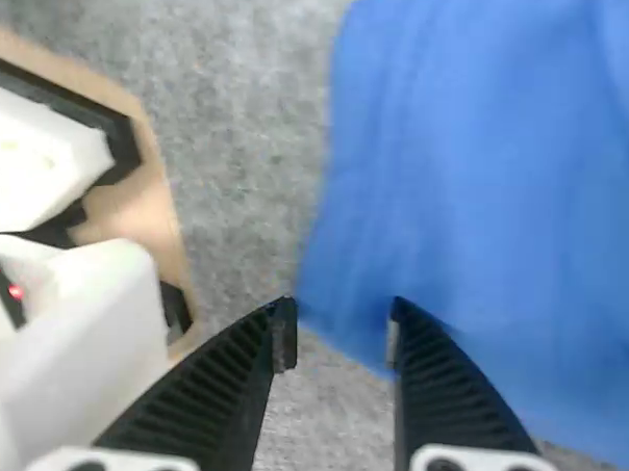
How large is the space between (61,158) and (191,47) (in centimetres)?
4.1

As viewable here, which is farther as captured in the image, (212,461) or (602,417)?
(602,417)

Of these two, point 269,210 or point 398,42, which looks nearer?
point 398,42

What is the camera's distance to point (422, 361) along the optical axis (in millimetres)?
102

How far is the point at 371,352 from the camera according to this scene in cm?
14.1

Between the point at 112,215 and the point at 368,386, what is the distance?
0.09 meters

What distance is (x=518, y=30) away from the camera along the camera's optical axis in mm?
98

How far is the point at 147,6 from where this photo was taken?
0.11 m

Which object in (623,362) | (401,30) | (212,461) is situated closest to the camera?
(212,461)

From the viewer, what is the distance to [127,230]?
5.61 inches

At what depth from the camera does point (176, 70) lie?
11.6cm

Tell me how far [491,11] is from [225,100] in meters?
0.06

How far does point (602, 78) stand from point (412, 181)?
46 millimetres

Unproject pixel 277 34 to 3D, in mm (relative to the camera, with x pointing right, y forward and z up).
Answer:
(-8, 108, 46)

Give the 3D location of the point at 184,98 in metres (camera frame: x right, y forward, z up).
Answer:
(-0.032, 0.119, 0.034)

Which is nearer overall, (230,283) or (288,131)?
(288,131)

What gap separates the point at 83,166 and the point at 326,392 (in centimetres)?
9.7

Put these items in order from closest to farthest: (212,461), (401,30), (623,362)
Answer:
(212,461), (401,30), (623,362)

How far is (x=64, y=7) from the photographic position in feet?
0.38

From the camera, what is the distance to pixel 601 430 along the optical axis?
0.449ft

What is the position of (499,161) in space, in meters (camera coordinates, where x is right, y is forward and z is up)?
(0.044, 0.110, 0.018)

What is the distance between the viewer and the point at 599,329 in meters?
0.12

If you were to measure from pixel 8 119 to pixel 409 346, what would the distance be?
0.11m
